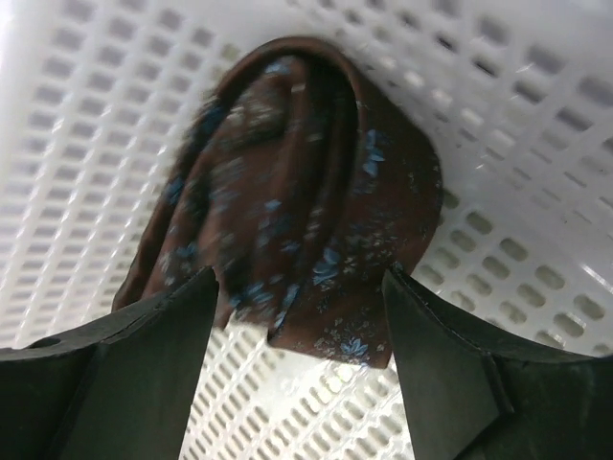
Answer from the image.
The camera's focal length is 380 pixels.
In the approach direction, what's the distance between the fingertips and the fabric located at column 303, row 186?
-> 1.3 cm
